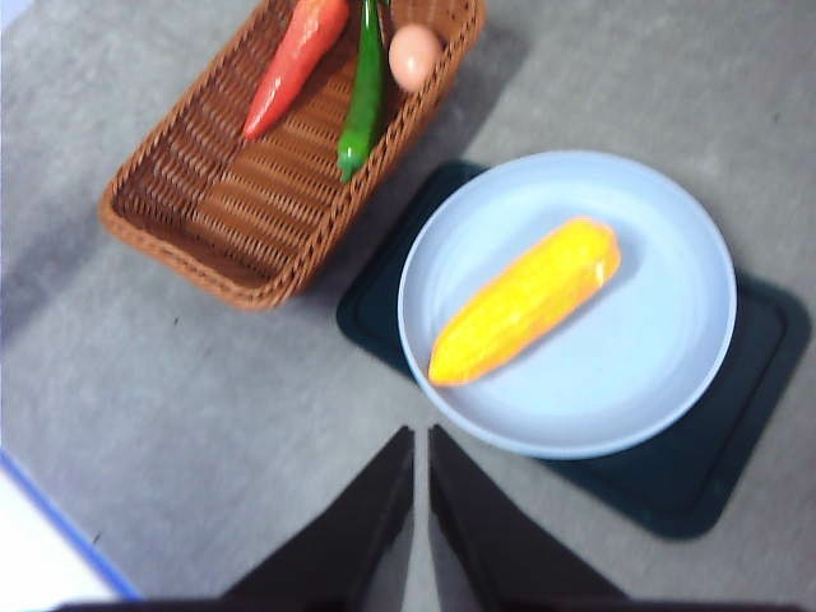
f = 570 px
The corn at (x=525, y=300): how long? Answer: about 14.1 cm
Verify: width of the corn at (x=525, y=300) > 3.2 cm? Answer: yep
Tell me how far it is between the plate at (x=663, y=384) and the corn at (x=525, y=300). Answer: about 9.3 cm
